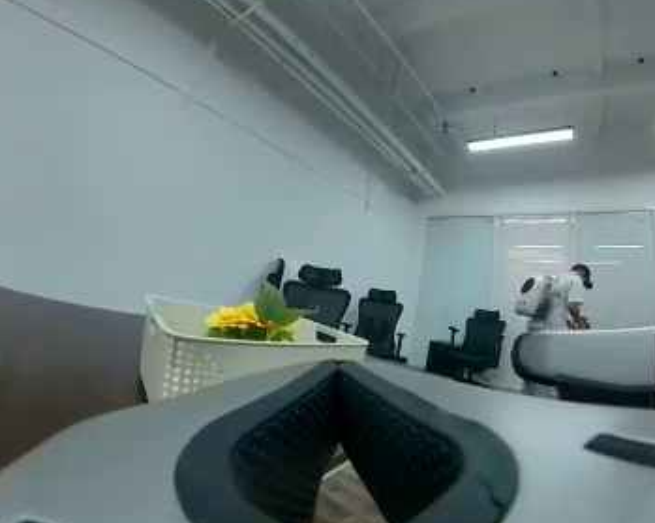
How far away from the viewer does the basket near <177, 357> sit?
~11.7 inches.
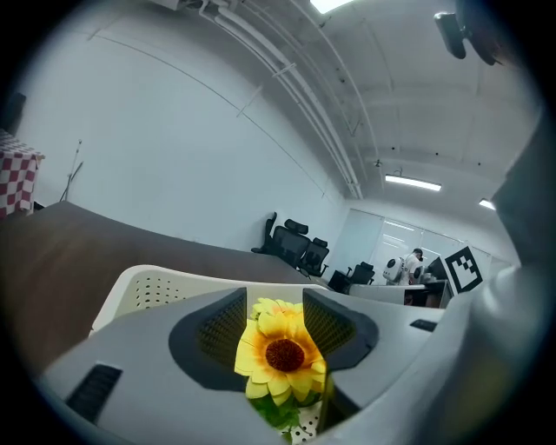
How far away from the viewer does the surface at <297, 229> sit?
~69.5 inches.
